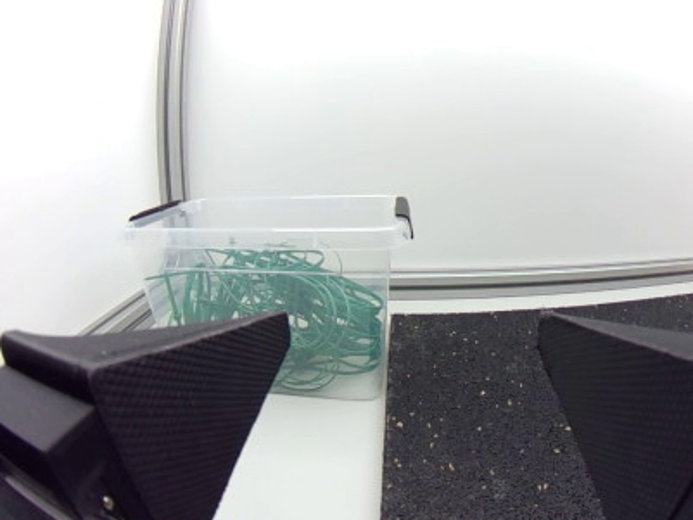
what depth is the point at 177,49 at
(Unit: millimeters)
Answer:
544 mm
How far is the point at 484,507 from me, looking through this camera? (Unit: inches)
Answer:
8.5 in
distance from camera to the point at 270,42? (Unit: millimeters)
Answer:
568 mm
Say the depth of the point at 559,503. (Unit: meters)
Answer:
0.203 m
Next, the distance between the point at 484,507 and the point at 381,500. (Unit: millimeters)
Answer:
70 mm
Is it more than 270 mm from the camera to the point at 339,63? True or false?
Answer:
true
